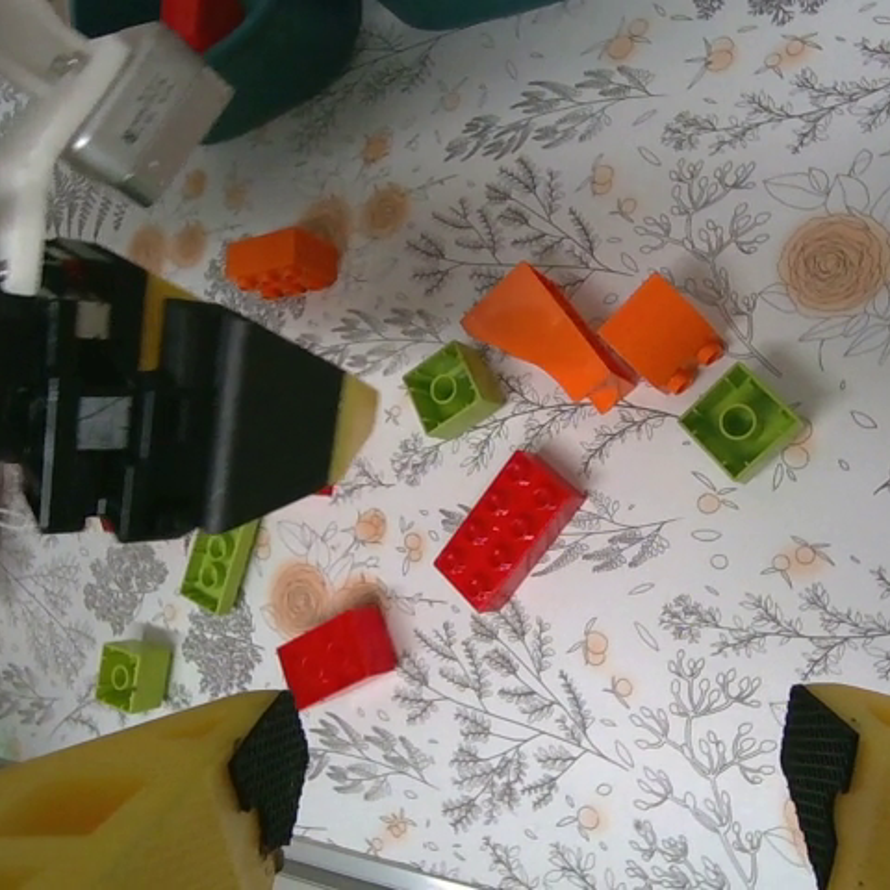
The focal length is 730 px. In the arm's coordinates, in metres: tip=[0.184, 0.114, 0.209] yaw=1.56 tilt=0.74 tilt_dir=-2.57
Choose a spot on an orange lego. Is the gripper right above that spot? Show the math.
Orange lego: pixel (655, 332)
Spot straight below the gripper: (778, 616)
Error right in the image ≈ -0.033 m
Error up in the image ≈ 0.107 m
Image right, in the arm's axes = (cos(yaw), sin(yaw)) = (cos(1.56), sin(1.56)) = (0.011, 1.000)
Image up, in the arm's axes = (-sin(yaw), cos(yaw)) = (-1.000, 0.011)
Move = error right * image right + error up * image up = -0.033 * (0.011, 1.000) + 0.107 * (-1.000, 0.011) = (-0.107, -0.032) m
Goal = tip + move = (0.184, 0.114) + (-0.107, -0.032) = (0.077, 0.082) m
Distance to move = sqrt((-0.107)^2 + (-0.032)^2) = 0.112 m
Lined up (within 0.02 m)? 0.112 >= 0.02, so no
